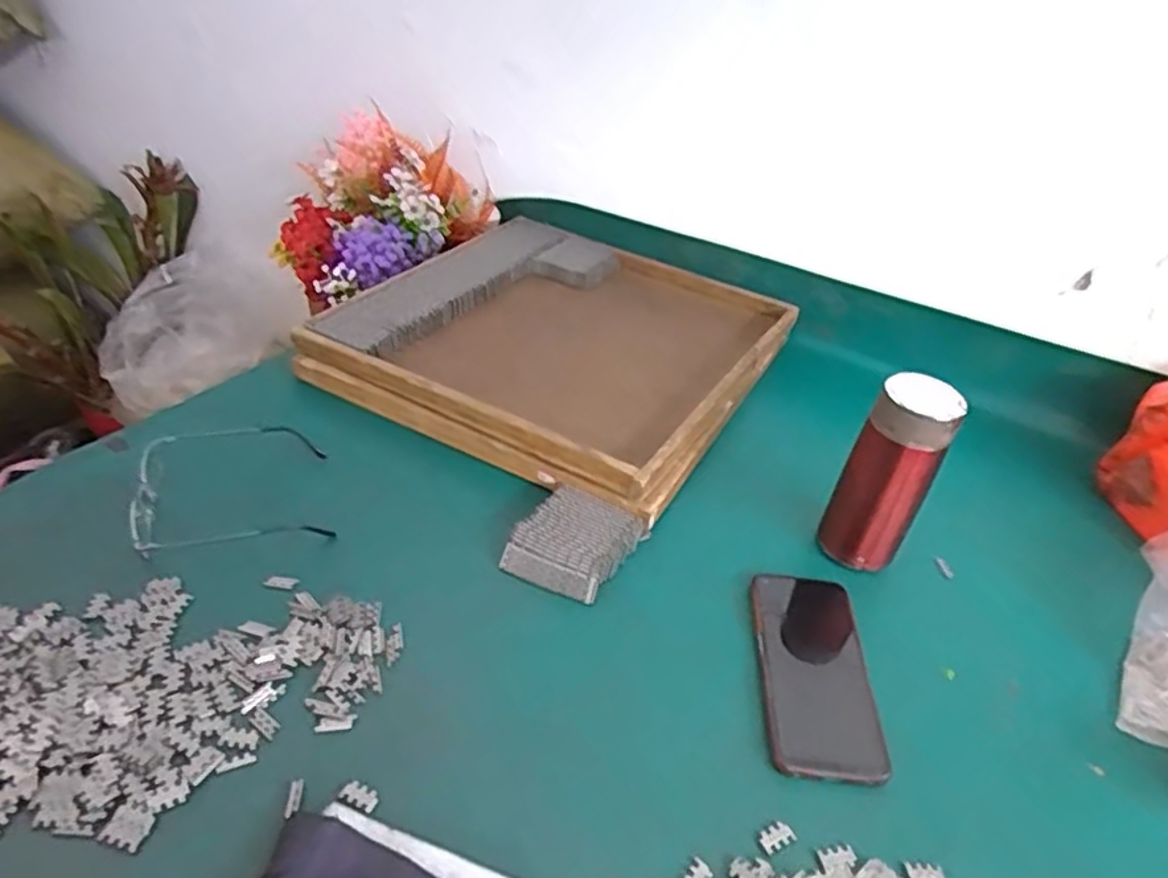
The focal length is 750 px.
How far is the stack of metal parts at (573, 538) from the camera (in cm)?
60.3
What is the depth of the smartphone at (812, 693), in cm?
54.4
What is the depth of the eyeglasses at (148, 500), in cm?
61.4
